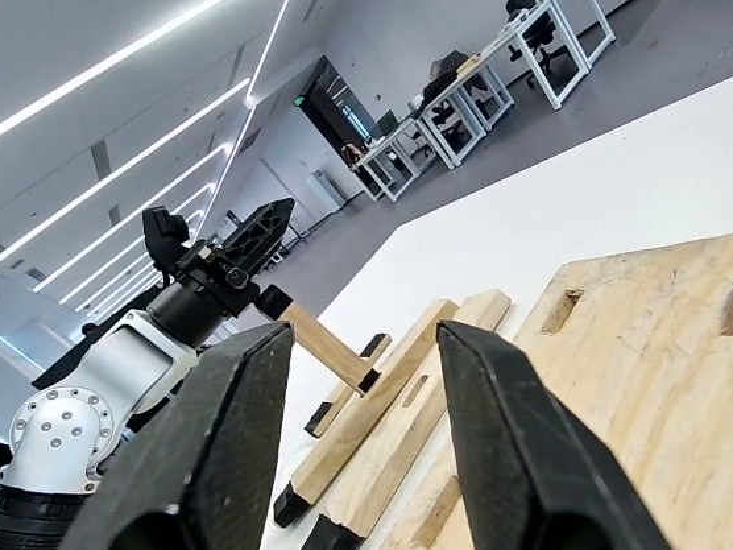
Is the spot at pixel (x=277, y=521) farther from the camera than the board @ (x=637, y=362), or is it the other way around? The spot at pixel (x=277, y=521).
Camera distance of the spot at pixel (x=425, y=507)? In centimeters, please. 19.5 cm.
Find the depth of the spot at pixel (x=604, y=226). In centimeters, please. 32.8 cm.
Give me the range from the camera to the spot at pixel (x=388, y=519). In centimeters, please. 24.2 cm.
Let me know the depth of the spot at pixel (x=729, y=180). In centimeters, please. 26.8 cm.
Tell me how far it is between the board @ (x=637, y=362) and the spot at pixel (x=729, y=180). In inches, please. 7.0 in.
